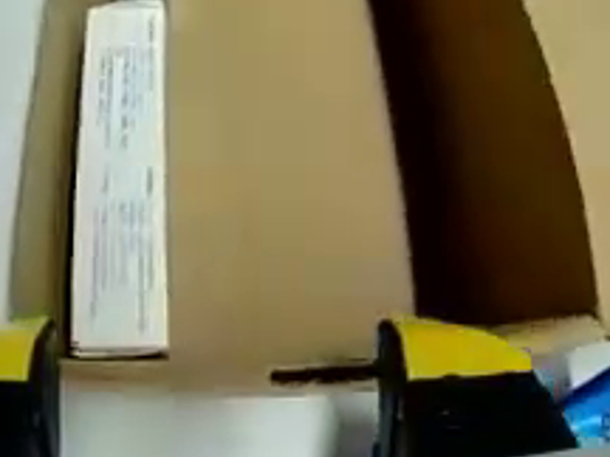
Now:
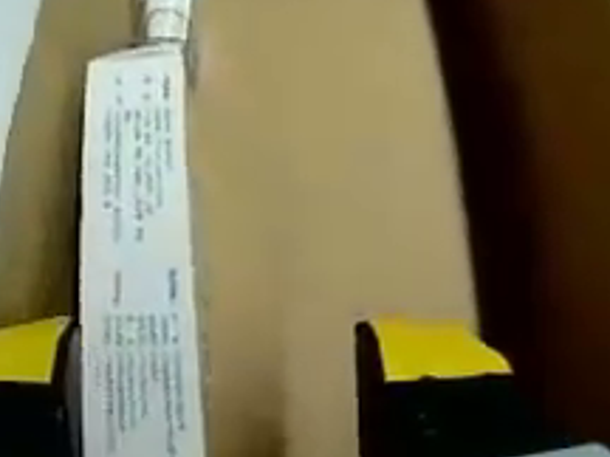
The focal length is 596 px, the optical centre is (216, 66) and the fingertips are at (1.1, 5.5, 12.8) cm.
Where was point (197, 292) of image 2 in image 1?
[167, 190]
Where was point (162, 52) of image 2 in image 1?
[146, 2]
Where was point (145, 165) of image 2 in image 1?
[131, 90]
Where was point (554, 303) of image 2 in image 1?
[467, 207]
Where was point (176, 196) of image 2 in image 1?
[154, 114]
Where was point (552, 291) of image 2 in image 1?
[466, 200]
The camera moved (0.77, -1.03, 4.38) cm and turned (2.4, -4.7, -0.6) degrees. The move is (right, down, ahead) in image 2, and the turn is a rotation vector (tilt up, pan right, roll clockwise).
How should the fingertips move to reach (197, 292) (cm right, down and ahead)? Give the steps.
Same point in image 1: (167, 190)
Lens distortion: too large to triangulate
Depth ~ 13.0 cm
Right of the camera ~ -0.4 cm
Down from the camera ~ 5.2 cm
Offset = (right, down, depth) - fingertips = (-0.4, 5.2, 13.0) - (1.1, 5.5, 12.8) = (-1.5, -0.3, 0.2) cm
Between the fingers? yes
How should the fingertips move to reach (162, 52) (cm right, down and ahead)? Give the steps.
Same point in image 1: (146, 2)
Lens distortion: small
With the camera's turn undone = (146, 2) rotated by (-2.4, 4.7, 0.6) degrees = (196, 27)
Parallax in x = 196 - 162 = 34 px
Pixels from centre = 196 - 216 = -20 px
Depth = (focal length * move right - pixels from centre * move ahead) / parallax = (596 * 0.77 - (-20) * 4.38) / 34 = (458.92 - (-87.6)) / 34 = 546.52 / 34 = 16.1 cm
Right of the camera = (x - centre x) * depth / focal length = (162 - 216) * 16.1 / 596 = -1.5 cm
Down from the camera = (y - centre y) * depth / focal length = (52 - 66) * 16.1 / 596 = -0.4 cm
Offset = (right, down, depth) - fingertips = (-1.5, -0.4, 16.1) - (1.1, 5.5, 12.8) = (-2.6, -5.9, 3.3) cm
Between the fingers? no
